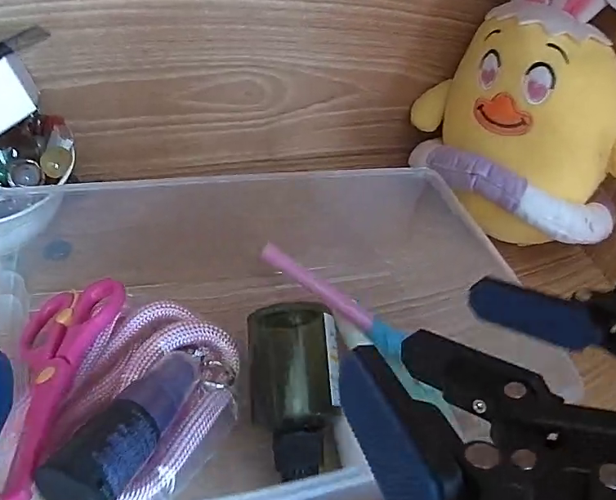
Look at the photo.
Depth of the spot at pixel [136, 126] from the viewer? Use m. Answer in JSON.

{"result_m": 0.331}

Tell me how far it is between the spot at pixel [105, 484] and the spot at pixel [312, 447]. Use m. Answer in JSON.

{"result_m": 0.098}

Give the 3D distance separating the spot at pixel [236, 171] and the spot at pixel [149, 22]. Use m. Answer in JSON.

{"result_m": 0.143}

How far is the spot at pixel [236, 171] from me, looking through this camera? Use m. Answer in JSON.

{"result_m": 0.394}

